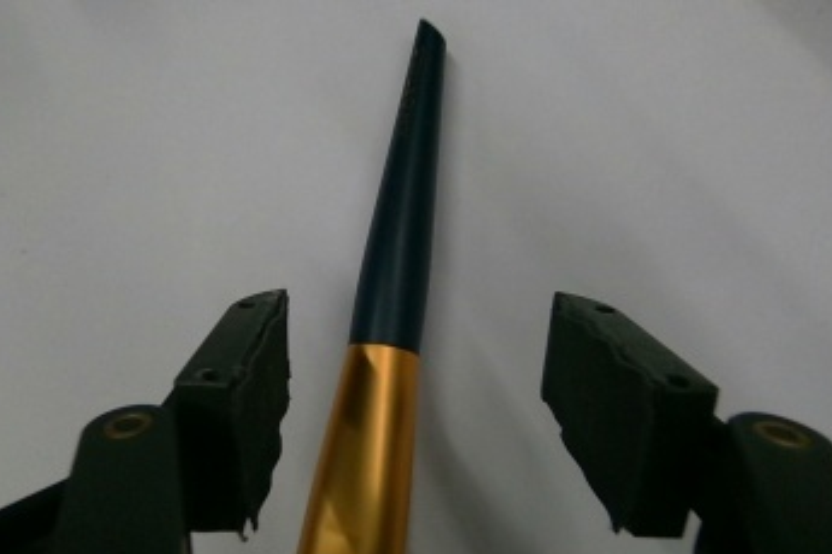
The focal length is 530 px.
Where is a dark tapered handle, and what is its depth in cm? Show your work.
Pixel: (401, 227)
Endpoints: (381, 179), (436, 188)
Size in pixels = √((436 − 381)² + (188 − 179)²) = 56 px
Actual size ≈ 1.4 cm
Distance from the camera = focal length × actual size ÷ size in pixels = 530 × 1.4 ÷ 56 = 13.2 cm
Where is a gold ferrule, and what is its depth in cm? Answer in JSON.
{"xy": [362, 444], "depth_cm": 11.0}
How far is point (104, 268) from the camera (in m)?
0.15
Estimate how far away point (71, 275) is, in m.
0.15
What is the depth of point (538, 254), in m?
0.13
